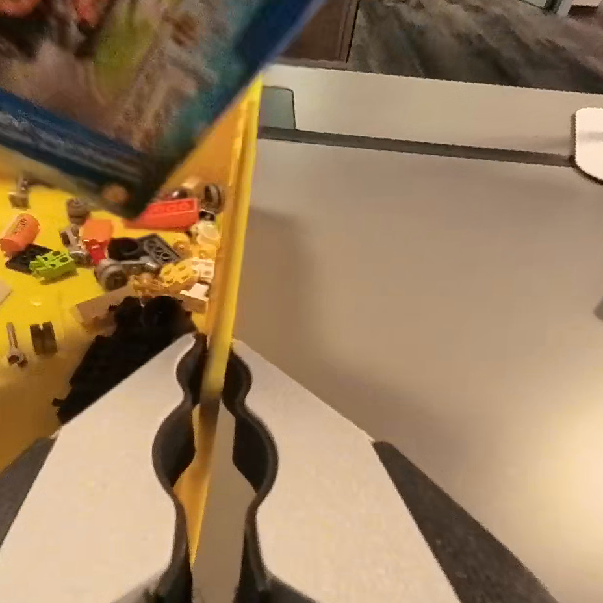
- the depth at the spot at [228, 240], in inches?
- Around 6 in.
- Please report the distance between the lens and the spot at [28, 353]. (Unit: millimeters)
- About 236 mm.
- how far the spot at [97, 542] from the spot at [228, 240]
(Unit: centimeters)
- It's about 11 cm.
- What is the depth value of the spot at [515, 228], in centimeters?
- That's 41 cm.
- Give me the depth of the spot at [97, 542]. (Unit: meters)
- Somewhere near 0.07 m.
